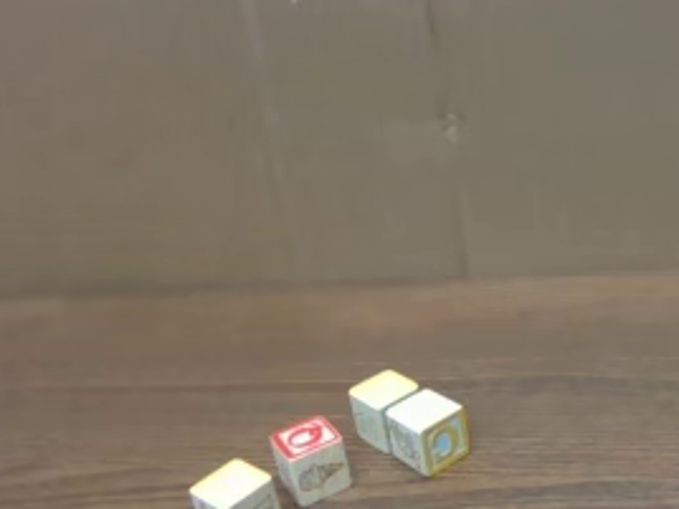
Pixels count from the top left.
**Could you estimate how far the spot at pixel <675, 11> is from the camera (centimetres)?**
53.1

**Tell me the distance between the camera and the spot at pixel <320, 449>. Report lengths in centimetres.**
41.2

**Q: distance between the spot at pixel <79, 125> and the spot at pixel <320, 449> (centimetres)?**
43.1

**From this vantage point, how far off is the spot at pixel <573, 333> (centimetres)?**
53.0

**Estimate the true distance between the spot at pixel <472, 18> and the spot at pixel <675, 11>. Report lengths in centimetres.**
13.5

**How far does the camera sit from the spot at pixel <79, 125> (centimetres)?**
72.9

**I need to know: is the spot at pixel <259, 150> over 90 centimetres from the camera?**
no

